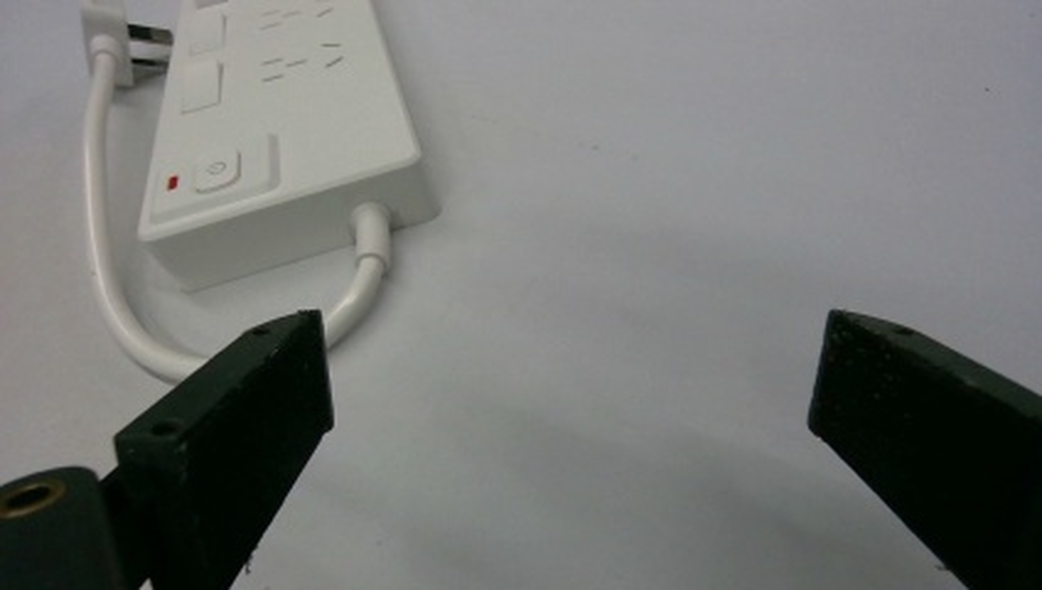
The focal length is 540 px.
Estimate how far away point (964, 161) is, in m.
0.17
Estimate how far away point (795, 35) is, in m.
0.22
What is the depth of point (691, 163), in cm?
18.1
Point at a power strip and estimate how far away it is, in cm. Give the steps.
Pixel: (288, 146)
Edge pixels: (154, 156), (397, 84)
Size in the image = sqrt((397 - 154)^2 + (156 - 84)^2) = 253 px
Physical size: about 8.4 cm
Depth = focal length * physical size / size in the image = 540 * 8.4 / 253 = 17.9 cm
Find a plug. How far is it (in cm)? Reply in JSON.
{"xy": [109, 33], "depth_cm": 23.1}
